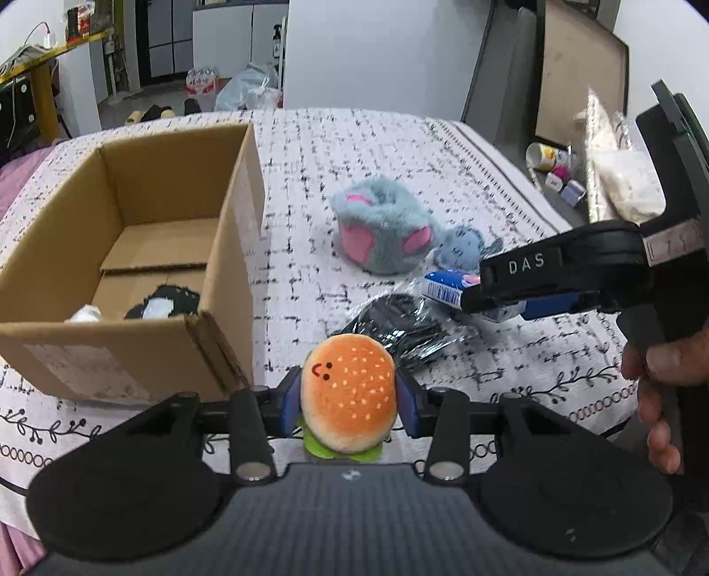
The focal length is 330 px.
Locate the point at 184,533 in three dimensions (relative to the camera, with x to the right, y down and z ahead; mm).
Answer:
(-27, 39, 38)

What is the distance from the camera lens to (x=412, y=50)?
1.217 meters

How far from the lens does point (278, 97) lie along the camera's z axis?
1.391 m

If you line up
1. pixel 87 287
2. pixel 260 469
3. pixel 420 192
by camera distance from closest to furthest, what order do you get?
pixel 260 469 → pixel 87 287 → pixel 420 192

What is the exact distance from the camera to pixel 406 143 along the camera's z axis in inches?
19.98

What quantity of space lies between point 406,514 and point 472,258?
0.947 ft

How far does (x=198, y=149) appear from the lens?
9.48 inches

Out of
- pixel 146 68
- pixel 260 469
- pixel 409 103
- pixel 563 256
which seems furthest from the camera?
pixel 146 68

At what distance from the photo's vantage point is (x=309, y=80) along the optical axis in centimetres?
129.9

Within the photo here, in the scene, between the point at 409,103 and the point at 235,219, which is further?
the point at 409,103

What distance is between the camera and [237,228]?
17.6 cm

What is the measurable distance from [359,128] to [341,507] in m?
0.582

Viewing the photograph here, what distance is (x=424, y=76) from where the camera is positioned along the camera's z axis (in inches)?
52.29

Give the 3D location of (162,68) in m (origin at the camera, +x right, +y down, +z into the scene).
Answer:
(-1.846, -2.239, 2.274)

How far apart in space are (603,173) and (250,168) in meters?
0.620

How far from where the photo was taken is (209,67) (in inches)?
79.61

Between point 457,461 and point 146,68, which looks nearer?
point 457,461

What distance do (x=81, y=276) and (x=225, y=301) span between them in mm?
179

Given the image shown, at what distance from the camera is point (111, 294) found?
0.742 feet

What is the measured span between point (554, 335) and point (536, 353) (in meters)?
0.032

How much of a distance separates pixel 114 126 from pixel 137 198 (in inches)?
89.32

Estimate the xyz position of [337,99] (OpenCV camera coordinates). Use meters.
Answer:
(-0.060, -0.947, 1.396)

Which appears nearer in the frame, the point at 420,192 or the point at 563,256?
the point at 563,256
